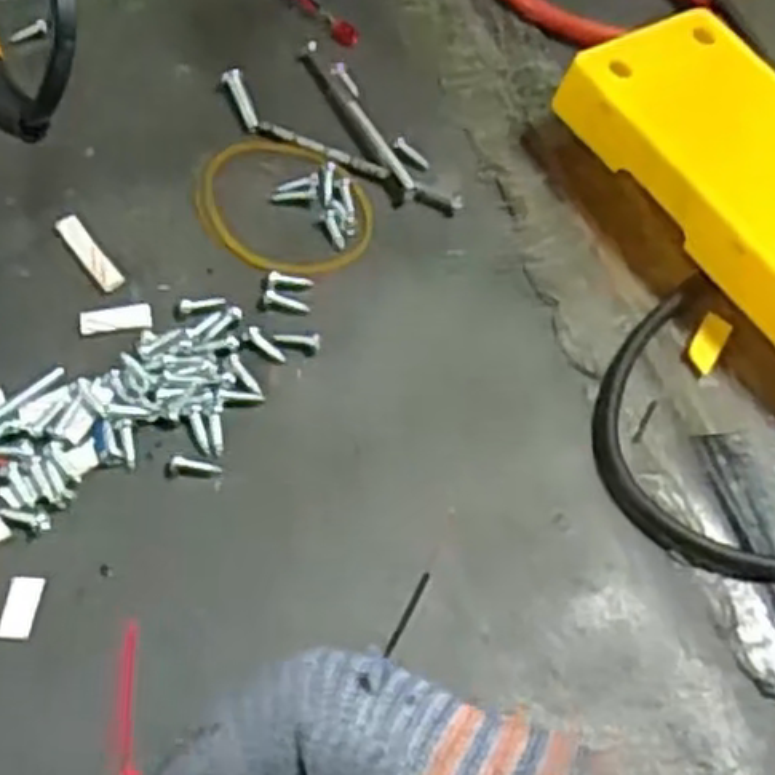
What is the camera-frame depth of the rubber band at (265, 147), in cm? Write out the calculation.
Opposite edges: (193, 205), (373, 205)
Real size across the view ≈ 5.7 cm
Apparent size = 373 - 193 = 180 px
Focal length ≈ 1080 px
Distance from the camera = focal length × real size / apparent size = 1080 × 5.7 / 180 = 34.2 cm
